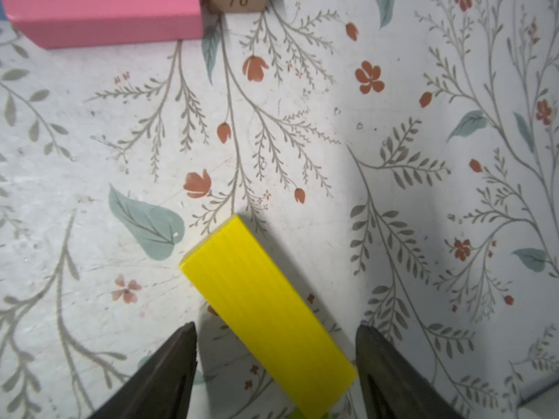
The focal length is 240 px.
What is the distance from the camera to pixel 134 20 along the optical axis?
0.084m

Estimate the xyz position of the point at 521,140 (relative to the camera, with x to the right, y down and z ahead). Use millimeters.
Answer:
(155, -41, 149)

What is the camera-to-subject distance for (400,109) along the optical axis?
0.127 meters

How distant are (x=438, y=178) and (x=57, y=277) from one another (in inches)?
7.35

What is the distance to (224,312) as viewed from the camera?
0.094 m

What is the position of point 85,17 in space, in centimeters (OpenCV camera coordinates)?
(-6.6, -6.1, 7.9)

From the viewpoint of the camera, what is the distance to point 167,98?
0.324 feet

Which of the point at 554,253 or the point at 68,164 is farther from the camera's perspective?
the point at 554,253

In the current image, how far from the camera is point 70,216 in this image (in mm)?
92

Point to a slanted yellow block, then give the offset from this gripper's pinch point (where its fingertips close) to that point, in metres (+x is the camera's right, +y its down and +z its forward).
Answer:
(266,311), offset (-0.006, -0.010, 0.002)

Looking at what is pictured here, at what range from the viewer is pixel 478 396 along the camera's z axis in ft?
0.478

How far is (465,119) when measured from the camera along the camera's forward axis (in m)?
0.138

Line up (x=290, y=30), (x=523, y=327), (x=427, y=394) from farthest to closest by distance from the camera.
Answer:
(x=523, y=327), (x=290, y=30), (x=427, y=394)

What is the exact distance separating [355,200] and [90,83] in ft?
0.411

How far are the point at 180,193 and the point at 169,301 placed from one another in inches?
1.69

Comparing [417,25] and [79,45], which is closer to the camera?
[79,45]

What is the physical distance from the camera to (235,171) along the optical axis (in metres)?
0.106

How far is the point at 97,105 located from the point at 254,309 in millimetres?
99
